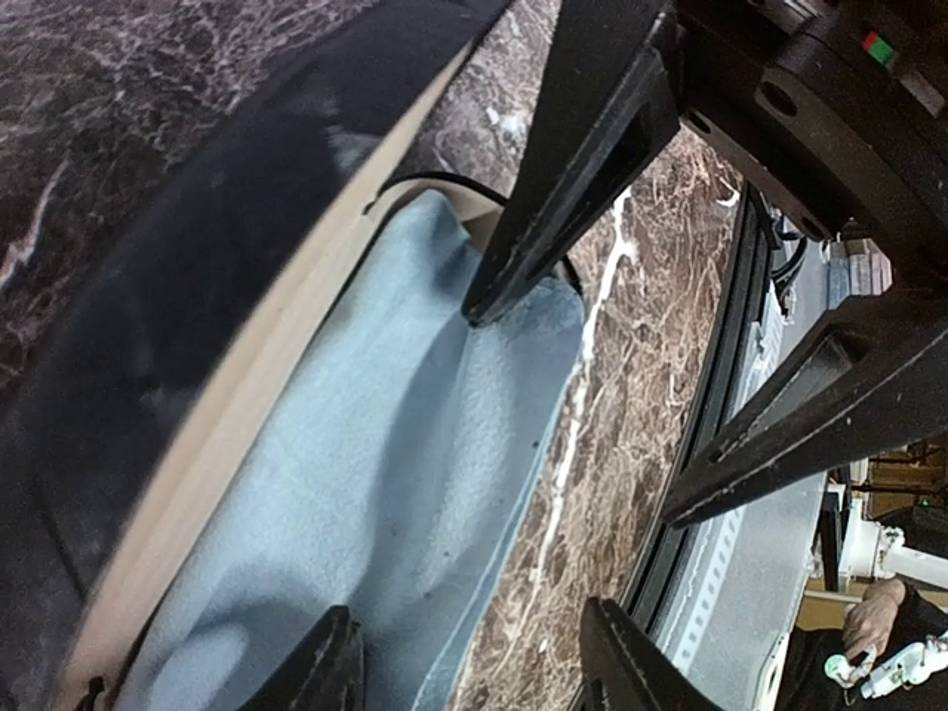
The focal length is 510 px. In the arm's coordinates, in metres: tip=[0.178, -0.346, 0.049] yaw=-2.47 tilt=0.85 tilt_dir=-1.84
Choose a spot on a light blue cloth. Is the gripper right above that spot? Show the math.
Light blue cloth: pixel (399, 476)
Going straight down, the gripper lands at: (472, 626)
Gap right in the image ≈ 0.000 m
Gap up in the image ≈ 0.028 m
Image right, in the arm's axes = (cos(yaw), sin(yaw)) = (cos(-2.47), sin(-2.47)) = (-0.783, -0.622)
Image up, in the arm's axes = (-sin(yaw), cos(yaw)) = (0.622, -0.783)
Move = gap right × image right + gap up × image up = 0.000 × (-0.783, -0.622) + 0.028 × (0.622, -0.783) = (0.017, -0.022) m
New position = tip + move = (0.178, -0.346) + (0.017, -0.022) = (0.195, -0.368) m
Distance to move = √(0.017² + (-0.022)²) = 0.028 m
Lined up (within 0.02 m)? 0.028 ≥ 0.02, so no
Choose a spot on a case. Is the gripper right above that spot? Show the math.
Case: pixel (193, 265)
Going straight down, the gripper lands at: (472, 626)
Gap right in the image ≈ -0.043 m
Gap up in the image ≈ 0.073 m
Image right, in the arm's axes = (cos(yaw), sin(yaw)) = (cos(-2.47), sin(-2.47)) = (-0.783, -0.622)
Image up, in the arm's axes = (-sin(yaw), cos(yaw)) = (0.622, -0.783)
Move = gap right × image right + gap up × image up = -0.043 × (-0.783, -0.622) + 0.073 × (0.622, -0.783) = (0.079, -0.030) m
New position = tip + move = (0.178, -0.346) + (0.079, -0.030) = (0.257, -0.376) m
Distance to move = √(0.079² + (-0.030)²) = 0.085 m
Lined up (within 0.02 m)? 0.085 ≥ 0.02, so no
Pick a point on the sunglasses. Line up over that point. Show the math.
Sunglasses: pixel (445, 181)
Going straight down, the gripper lands at: (472, 626)
Gap right in the image ≈ 0.024 m (measured parallel to the ground, though from here the point appears left of the landing spot)
Gap up in the image ≈ 0.105 m
Image right, in the arm's axes = (cos(yaw), sin(yaw)) = (cos(-2.47), sin(-2.47)) = (-0.783, -0.622)
Image up, in the arm's axes = (-sin(yaw), cos(yaw)) = (0.622, -0.783)
Move = gap right × image right + gap up × image up = 0.024 × (-0.783, -0.622) + 0.105 × (0.622, -0.783) = (0.047, -0.097) m
New position = tip + move = (0.178, -0.346) + (0.047, -0.097) = (0.225, -0.443) m
Distance to move = √(0.047² + (-0.097)²) = 0.108 m
Lined up already (within 0.02 m)? 0.108 ≥ 0.02, so no
